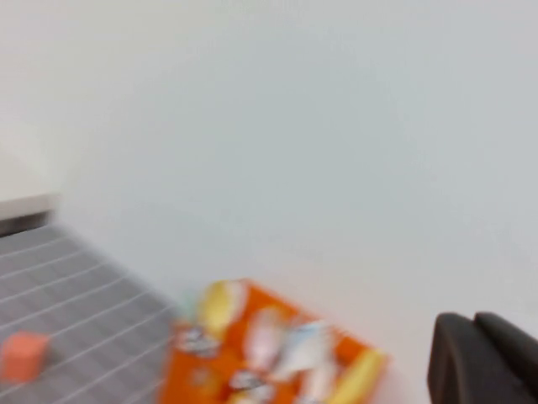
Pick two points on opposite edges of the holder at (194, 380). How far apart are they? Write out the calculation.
Physical span ≈ 23.1 cm
Edges: (171, 341), (364, 341)
Span in pixels = 364 - 171 = 193 px
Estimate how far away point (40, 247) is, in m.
0.82
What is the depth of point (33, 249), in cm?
80.9
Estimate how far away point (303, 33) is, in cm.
61.7
